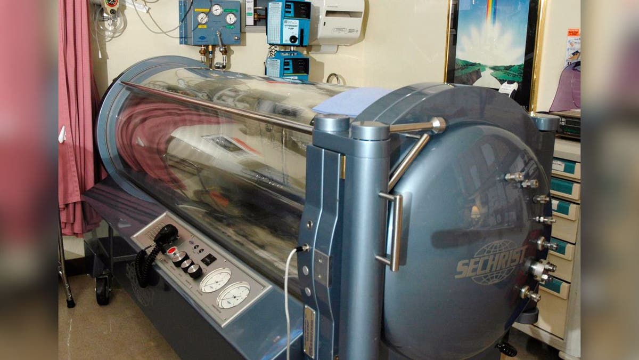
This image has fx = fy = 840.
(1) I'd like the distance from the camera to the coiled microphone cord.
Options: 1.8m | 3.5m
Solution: 3.5m
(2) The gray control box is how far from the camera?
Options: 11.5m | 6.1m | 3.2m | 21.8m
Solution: 3.2m
